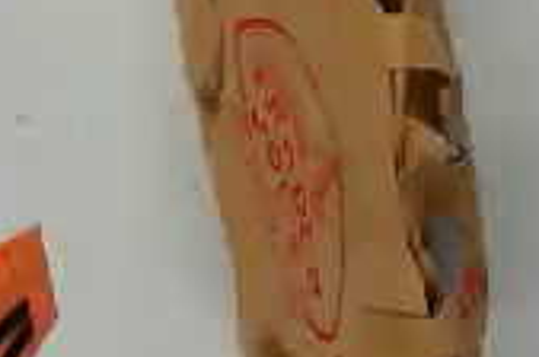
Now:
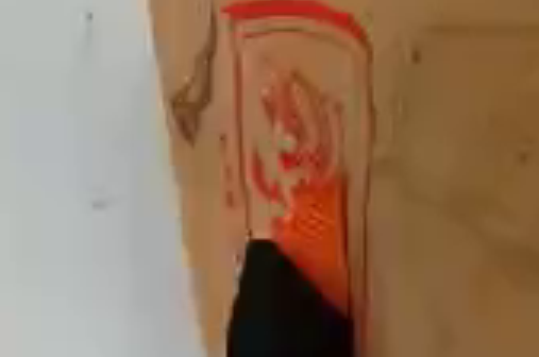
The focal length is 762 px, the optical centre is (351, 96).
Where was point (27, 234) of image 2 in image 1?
[142, 212]
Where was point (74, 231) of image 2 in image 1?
[177, 208]
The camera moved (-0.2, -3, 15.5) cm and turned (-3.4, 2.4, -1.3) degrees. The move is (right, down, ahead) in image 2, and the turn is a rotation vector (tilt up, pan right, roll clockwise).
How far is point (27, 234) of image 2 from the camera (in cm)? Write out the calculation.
Match in image 1: (142, 212)
Lens distortion: small
With the camera's turn undone = (142, 212) rotated by (3.4, -2.4, 1.3) degrees = (107, 162)
Parallax in x = 107 - 27 = 80 px
Pixels from centre = 107 - 351 = -244 px
Depth = (focal length * move right - pixels from centre * move ahead) / parallax = (762 * (-0.2) - (-244) * 15.5) / 80 = (-152.4 - (-3782)) / 80 = 3629.6 / 80 = 45.4 cm
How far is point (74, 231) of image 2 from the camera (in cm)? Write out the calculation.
Match in image 1: (177, 208)
Lens distortion: small
With the camera's turn undone = (177, 208) rotated by (3.4, -2.4, 1.3) degrees = (142, 159)
Parallax in y = 159 - 231 = -72 px
Pixels from centre = 159 - 96 = 63 px
Depth = (focal length * move down - pixels from centre * move ahead) / parallax = (762 * (-3) - 63 * 15.5) / (-72) = (-2286 - 976.5) / (-72) = -3262.5 / (-72) = 45.3 cm
